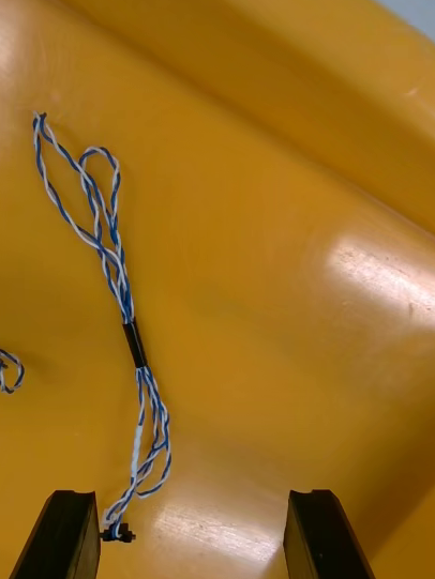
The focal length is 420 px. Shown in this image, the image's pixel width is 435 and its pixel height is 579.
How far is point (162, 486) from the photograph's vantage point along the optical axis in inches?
7.36

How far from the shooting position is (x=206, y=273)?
0.16 metres

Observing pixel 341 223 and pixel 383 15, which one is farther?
pixel 341 223

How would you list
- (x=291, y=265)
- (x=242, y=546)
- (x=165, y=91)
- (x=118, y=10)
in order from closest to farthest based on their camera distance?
(x=118, y=10)
(x=165, y=91)
(x=291, y=265)
(x=242, y=546)

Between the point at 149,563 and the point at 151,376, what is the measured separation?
0.340 ft

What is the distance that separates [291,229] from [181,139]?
0.172 ft

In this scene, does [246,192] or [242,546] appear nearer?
[246,192]

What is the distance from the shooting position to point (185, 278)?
163 millimetres

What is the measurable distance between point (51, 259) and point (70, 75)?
64mm

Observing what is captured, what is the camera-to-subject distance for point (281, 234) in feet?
0.53

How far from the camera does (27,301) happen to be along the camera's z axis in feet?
0.52

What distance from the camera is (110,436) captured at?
0.581 feet

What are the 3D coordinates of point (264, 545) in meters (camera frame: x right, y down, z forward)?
(0.023, 0.125, 0.204)

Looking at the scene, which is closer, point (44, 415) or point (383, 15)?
point (383, 15)

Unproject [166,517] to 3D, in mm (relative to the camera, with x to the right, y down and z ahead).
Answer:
(-24, 106, 192)

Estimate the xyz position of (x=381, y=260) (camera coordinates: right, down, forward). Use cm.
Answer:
(6.5, -1.1, 17.1)

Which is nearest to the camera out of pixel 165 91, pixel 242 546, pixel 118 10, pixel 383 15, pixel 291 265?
pixel 383 15

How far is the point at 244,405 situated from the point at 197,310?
4.7 cm

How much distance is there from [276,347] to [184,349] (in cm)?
3.8

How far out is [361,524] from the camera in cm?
20.7

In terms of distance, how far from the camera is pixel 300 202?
0.527ft

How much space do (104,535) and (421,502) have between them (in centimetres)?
15.0

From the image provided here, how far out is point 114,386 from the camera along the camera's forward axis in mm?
171
